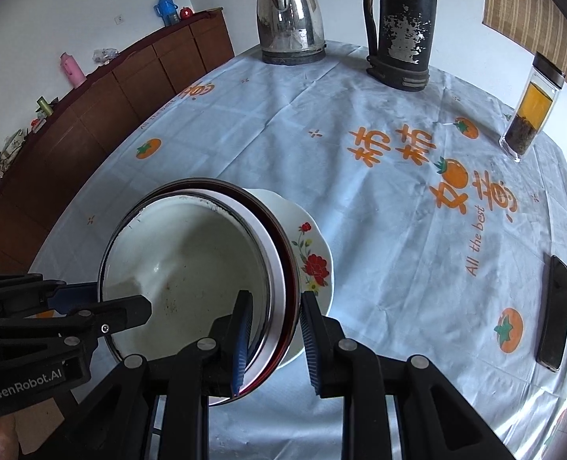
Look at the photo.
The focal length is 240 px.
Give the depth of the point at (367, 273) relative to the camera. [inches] The depth is 9.0 in.
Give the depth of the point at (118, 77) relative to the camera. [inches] The depth is 48.5 in.
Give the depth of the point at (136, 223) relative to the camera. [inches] The depth is 4.9 in.
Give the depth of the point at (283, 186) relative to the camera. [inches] The depth is 11.5 in.
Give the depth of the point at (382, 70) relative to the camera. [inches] The depth is 15.0 in.
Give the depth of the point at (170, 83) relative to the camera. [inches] The depth is 65.2 in.
